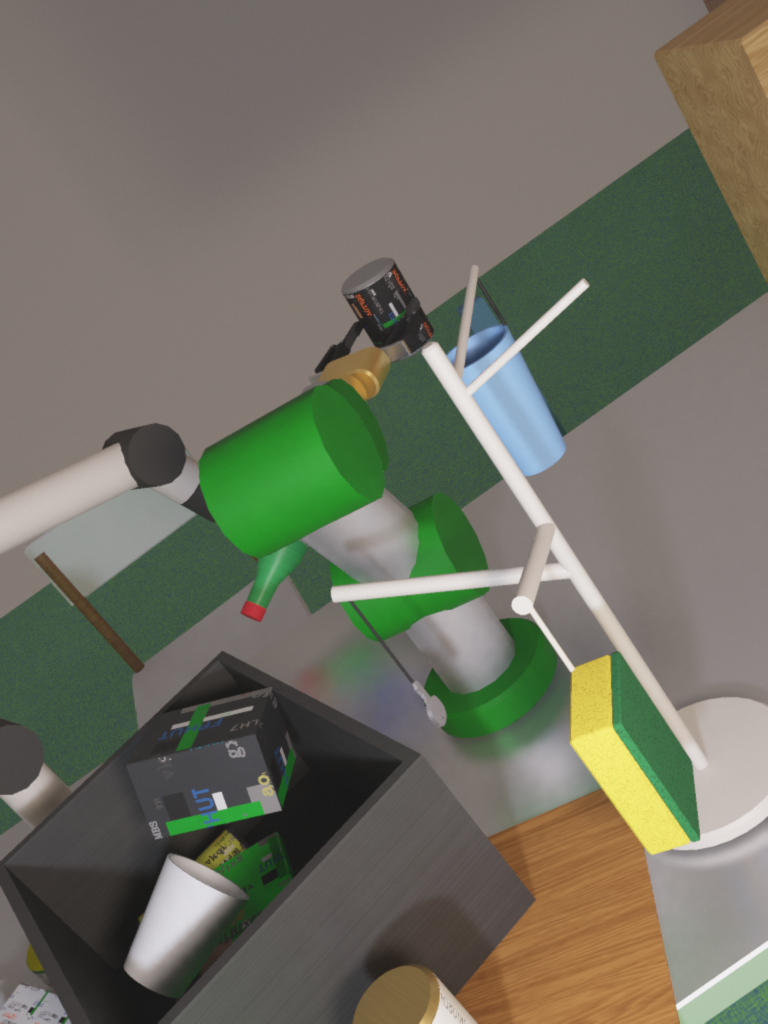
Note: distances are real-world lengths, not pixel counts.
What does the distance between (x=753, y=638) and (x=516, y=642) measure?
0.782ft

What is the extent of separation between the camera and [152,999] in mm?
1054

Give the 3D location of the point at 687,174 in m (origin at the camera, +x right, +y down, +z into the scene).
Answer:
(1.291, -1.436, 4.783)

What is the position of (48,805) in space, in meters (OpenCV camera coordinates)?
(-0.378, 0.331, 1.268)

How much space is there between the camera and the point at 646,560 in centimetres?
117.4

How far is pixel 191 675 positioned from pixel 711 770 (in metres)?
1.710

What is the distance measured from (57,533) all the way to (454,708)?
1.610 meters

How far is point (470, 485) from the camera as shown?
139.41 inches

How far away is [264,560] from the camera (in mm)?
1477

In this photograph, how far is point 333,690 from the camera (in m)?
1.334

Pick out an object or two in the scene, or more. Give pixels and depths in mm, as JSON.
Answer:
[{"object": "sponge", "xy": [633, 753], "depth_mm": 657}]

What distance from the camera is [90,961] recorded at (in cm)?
103.1

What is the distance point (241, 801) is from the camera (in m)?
0.965

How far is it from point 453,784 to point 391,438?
3272mm

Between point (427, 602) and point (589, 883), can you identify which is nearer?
point (589, 883)

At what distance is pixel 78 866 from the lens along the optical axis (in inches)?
43.27

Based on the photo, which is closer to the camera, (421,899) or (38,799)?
(421,899)

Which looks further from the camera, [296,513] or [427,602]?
[427,602]
